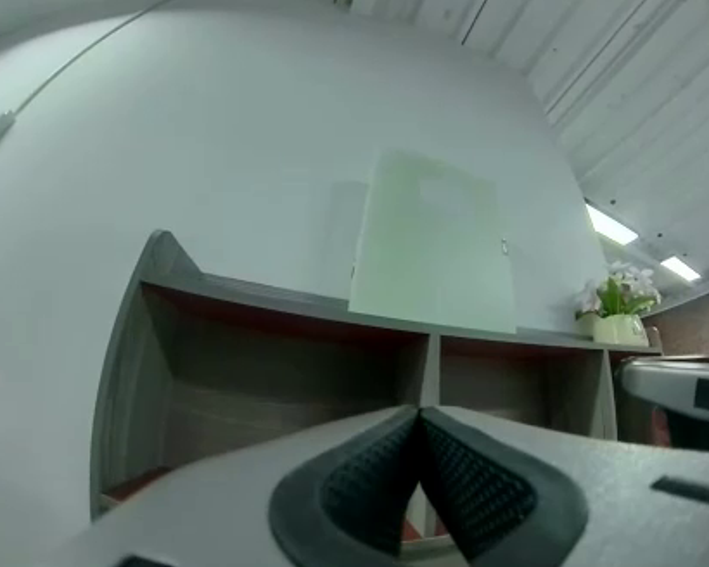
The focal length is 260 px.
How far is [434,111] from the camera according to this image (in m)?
0.689

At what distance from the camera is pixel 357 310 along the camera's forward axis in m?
0.312

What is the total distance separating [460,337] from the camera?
0.888 feet

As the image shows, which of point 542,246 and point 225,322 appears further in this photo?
point 542,246

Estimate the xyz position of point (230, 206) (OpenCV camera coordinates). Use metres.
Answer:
(-0.221, -0.133, 0.453)

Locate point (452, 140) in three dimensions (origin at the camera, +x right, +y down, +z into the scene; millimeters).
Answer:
(256, -404, 638)

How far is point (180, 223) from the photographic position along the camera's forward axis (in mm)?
429

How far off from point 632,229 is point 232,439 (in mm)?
2986

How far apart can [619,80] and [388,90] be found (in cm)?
177.5

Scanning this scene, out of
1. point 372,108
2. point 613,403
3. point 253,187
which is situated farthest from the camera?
point 372,108

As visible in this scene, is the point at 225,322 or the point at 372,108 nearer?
the point at 225,322

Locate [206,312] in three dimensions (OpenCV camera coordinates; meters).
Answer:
(-0.178, 0.033, 0.307)

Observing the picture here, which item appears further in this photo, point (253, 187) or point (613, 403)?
point (253, 187)

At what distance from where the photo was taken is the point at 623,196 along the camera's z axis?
5.457 ft

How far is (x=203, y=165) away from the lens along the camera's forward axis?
482 mm

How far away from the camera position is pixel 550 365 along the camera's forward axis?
38.0cm

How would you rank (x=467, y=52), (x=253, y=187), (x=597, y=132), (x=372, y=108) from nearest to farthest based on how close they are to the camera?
(x=253, y=187)
(x=372, y=108)
(x=467, y=52)
(x=597, y=132)

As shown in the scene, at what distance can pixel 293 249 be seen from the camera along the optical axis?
0.433 metres

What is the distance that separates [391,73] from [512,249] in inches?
28.78

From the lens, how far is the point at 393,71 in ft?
2.482

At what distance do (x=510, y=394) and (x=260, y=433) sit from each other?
0.386 metres

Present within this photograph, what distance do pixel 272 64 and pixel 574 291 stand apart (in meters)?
1.066

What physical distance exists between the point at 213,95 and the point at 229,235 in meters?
0.445
